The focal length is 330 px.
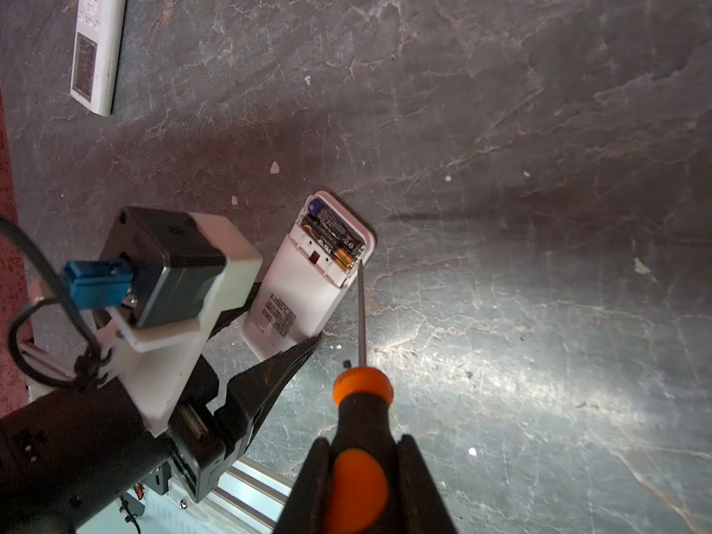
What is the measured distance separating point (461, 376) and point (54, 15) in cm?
53.9

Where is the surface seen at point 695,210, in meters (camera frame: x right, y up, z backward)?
(0.139, 0.022, -0.134)

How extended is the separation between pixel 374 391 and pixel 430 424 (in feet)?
0.42

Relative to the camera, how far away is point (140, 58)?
0.30 metres

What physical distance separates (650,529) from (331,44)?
0.30 metres

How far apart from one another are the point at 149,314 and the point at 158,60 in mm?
277

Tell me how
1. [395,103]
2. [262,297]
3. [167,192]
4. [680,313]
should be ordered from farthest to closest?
1. [167,192]
2. [262,297]
3. [395,103]
4. [680,313]

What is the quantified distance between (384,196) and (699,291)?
150 millimetres

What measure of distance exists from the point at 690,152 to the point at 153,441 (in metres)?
0.26

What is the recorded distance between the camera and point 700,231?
134 mm

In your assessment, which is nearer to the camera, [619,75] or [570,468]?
[619,75]

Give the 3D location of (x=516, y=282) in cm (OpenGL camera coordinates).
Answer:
(8.3, -0.8, -17.1)

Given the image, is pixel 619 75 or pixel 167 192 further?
pixel 167 192

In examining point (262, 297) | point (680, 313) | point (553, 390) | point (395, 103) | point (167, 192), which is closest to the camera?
point (680, 313)

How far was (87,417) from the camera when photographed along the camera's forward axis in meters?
0.14

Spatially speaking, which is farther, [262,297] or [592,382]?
[262,297]

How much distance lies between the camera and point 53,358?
1.601ft

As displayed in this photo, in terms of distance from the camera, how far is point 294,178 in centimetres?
23.2

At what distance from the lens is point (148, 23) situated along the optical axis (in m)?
0.29

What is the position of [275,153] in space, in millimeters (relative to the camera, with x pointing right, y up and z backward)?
(-58, 77, -238)

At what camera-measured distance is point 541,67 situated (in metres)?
0.15

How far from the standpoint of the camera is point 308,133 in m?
0.22

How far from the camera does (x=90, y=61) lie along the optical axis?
1.023 feet
